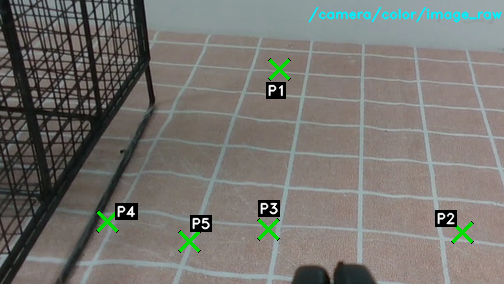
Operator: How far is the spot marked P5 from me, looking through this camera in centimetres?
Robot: 35.5 cm
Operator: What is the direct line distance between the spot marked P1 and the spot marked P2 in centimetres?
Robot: 23.3 cm
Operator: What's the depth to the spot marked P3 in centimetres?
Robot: 36.2 cm
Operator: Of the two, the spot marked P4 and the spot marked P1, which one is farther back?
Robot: the spot marked P1
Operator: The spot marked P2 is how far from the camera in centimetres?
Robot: 35.9 cm
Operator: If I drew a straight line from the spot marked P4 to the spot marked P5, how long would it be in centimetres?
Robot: 5.3 cm
